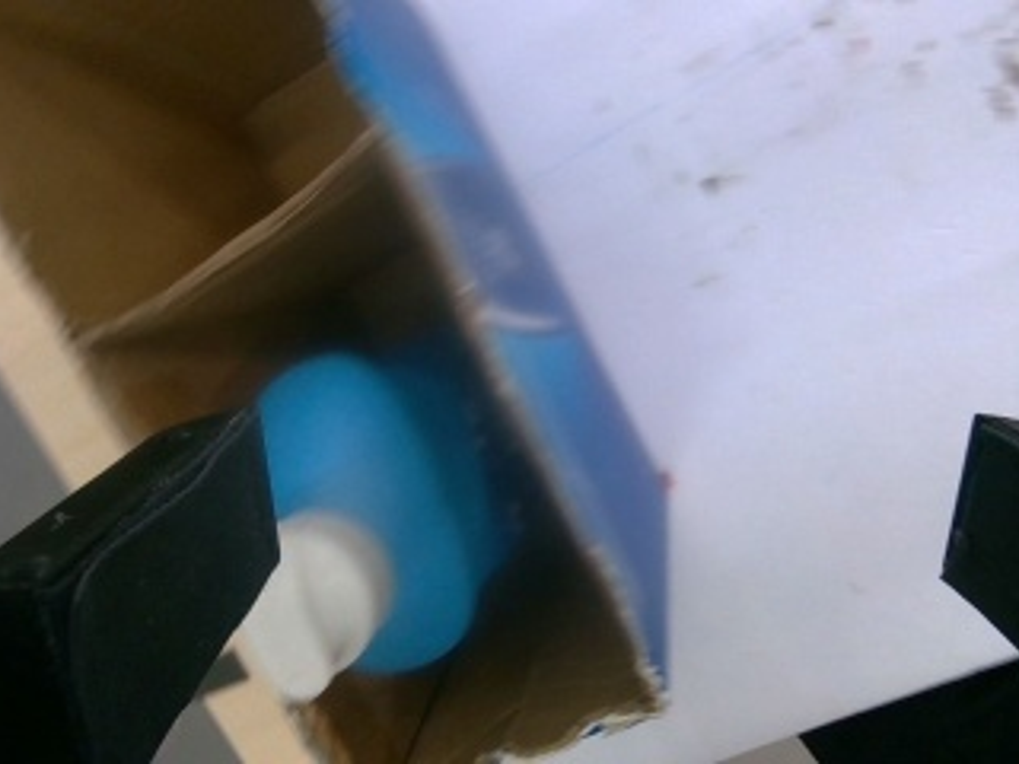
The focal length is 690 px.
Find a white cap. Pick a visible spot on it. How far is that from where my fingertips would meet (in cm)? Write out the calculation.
Where the fingertips would meet: at (597, 428), depth ≈ 11.4 cm
White cap: at (320, 612), depth ≈ 13.6 cm
Forward = object depth − fingertip depth = 13.6 − 11.4 = 2.2 cm
Right of the fingertips ≈ -5.3 cm
Down from the fingertips ≈ 3.8 cm
Distance = √(forward² + right² + down²) = √(2.2² + (-5.3)² + 3.8²) = 6.9 cm
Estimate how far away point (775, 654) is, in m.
0.333
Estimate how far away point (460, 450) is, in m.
0.188
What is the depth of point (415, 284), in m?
0.319
